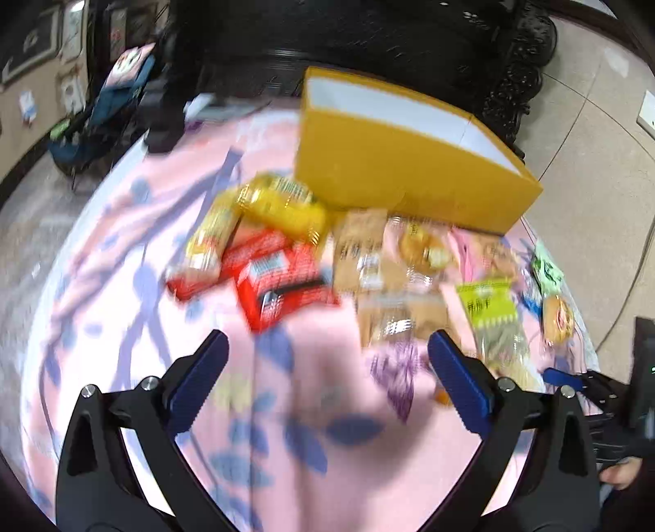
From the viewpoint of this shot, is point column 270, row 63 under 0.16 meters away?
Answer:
no
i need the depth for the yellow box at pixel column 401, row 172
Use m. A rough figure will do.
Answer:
around 0.23 meters
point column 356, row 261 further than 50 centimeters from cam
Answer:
no
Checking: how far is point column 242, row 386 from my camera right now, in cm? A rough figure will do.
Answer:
around 16 centimeters
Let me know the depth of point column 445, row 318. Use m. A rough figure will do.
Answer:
around 0.20 meters
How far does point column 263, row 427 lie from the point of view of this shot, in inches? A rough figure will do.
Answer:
around 6 inches
